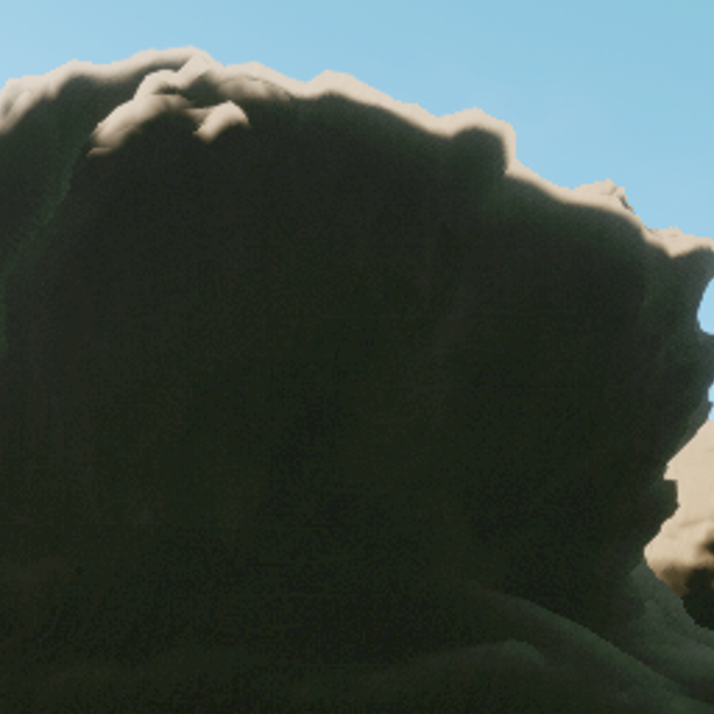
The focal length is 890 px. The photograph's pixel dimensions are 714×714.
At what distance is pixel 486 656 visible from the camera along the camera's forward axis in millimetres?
27912

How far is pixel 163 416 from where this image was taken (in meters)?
31.3

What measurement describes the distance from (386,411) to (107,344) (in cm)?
1018

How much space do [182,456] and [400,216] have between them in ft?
38.0

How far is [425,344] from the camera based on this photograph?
3382 centimetres

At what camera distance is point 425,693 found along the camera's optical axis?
27.2m

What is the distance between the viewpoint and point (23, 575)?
97.0 ft

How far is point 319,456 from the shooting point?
3096 cm

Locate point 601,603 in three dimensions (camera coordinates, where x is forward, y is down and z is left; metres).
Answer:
(36.20, 10.12, -9.82)

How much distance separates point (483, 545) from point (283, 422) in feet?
32.6

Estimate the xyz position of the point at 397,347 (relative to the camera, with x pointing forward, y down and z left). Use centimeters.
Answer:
(3253, -16, -130)

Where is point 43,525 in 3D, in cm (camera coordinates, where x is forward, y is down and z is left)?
(3280, 645, 1212)

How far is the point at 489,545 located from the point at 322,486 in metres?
8.04

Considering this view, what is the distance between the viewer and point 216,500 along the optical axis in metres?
32.2

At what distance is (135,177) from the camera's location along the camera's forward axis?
29513mm

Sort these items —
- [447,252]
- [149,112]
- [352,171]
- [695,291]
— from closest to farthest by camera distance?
1. [149,112]
2. [352,171]
3. [447,252]
4. [695,291]

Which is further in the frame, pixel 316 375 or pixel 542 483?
pixel 542 483

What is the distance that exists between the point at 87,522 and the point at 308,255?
13206 millimetres

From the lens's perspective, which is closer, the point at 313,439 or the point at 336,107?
the point at 313,439

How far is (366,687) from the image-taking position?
2778 cm

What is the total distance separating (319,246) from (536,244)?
10.3 m

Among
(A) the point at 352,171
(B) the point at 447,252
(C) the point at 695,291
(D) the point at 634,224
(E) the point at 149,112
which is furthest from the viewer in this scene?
(C) the point at 695,291

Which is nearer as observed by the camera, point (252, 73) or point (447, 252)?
point (252, 73)
